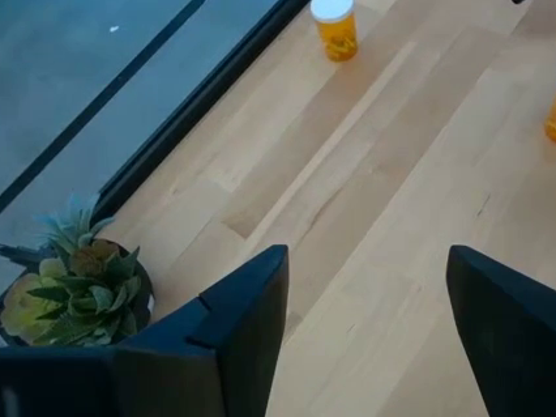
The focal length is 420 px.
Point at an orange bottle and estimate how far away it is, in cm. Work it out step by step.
Position in the image: (332, 4)
Edges: (318, 26), (354, 22)
Span in the image = sqrt((354 - 318)**2 + (26 - 22)**2) = 36 px
Physical span ~ 3.9 cm
Depth = focal length * physical span / span in the image = 420 * 3.9 / 36 = 45.5 cm
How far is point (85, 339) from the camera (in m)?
0.32
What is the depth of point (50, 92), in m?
1.89
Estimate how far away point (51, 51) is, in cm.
201.3
